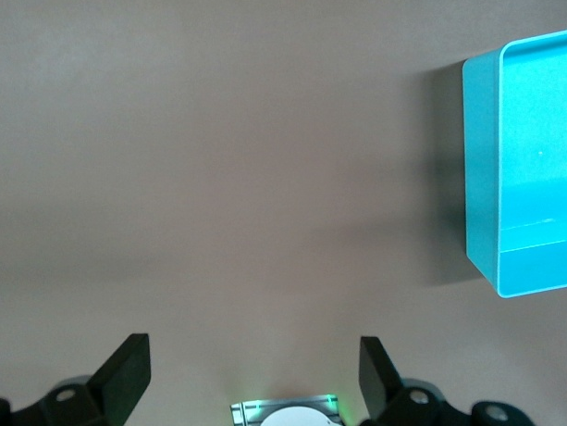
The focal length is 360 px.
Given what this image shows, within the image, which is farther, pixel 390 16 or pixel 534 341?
pixel 534 341

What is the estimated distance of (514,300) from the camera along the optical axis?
0.597 m

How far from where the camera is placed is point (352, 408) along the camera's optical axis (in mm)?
660

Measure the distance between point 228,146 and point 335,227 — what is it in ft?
0.645

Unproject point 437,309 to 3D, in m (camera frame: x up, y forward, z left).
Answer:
(-0.161, 0.595, -0.256)

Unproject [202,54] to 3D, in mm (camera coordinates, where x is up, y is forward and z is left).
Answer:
(203, 454, 104)

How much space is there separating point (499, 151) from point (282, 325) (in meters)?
0.404

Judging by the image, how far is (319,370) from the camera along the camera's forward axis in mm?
627

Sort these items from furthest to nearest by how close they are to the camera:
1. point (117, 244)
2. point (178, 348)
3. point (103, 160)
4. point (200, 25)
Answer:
point (178, 348) → point (117, 244) → point (103, 160) → point (200, 25)

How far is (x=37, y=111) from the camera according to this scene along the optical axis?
46.8 centimetres

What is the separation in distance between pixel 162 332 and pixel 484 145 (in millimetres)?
552

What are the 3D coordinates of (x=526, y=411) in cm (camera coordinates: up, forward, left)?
(-37.8, 67.8, -46.3)

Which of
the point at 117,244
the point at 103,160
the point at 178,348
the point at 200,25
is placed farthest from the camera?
the point at 178,348

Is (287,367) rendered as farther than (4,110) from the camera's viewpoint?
Yes

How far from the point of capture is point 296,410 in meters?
0.641

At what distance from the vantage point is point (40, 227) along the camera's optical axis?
1.703 ft

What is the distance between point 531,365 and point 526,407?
0.099 metres

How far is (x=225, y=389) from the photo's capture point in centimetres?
63.3

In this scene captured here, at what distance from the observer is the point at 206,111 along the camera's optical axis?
477 mm

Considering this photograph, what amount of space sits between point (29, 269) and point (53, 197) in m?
0.129

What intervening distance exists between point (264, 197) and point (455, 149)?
282 millimetres

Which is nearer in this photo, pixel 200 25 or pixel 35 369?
pixel 200 25

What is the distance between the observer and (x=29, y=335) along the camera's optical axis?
22.79 inches
